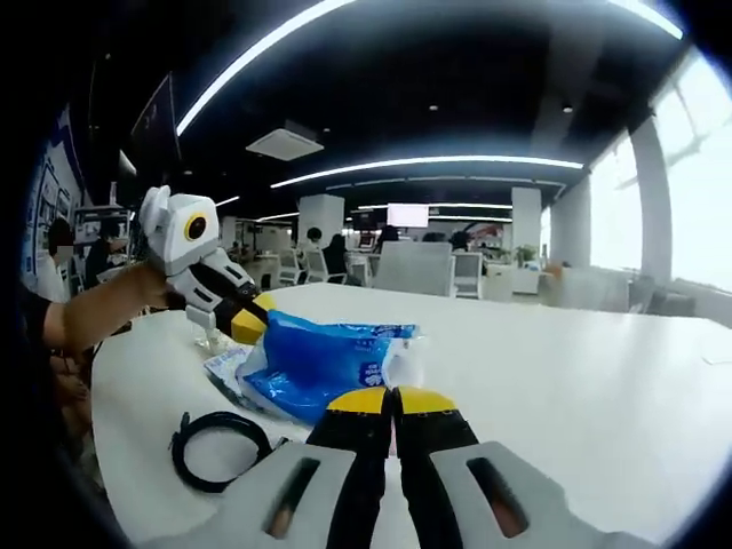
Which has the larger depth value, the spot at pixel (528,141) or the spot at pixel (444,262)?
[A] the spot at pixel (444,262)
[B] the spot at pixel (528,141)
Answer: B
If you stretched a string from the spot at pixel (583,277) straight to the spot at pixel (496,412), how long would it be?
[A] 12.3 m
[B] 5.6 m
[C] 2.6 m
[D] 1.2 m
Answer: D
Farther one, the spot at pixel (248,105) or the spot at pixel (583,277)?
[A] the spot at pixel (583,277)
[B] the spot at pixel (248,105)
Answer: B
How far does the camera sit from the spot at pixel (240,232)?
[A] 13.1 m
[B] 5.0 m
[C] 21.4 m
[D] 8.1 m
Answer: B
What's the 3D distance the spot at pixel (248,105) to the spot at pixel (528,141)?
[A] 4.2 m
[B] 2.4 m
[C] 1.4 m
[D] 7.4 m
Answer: A
